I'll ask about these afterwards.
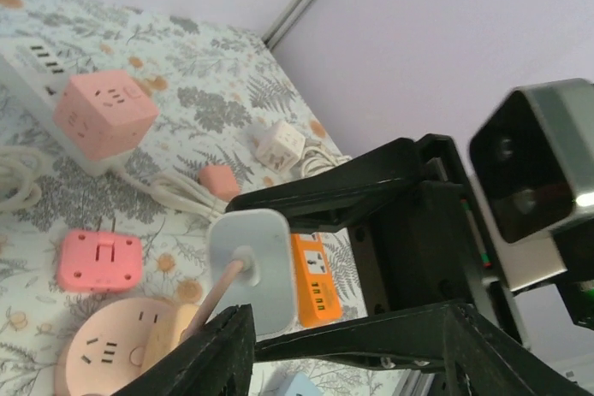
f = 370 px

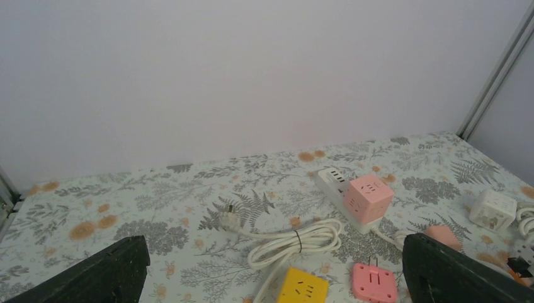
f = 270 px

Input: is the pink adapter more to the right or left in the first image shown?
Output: Left.
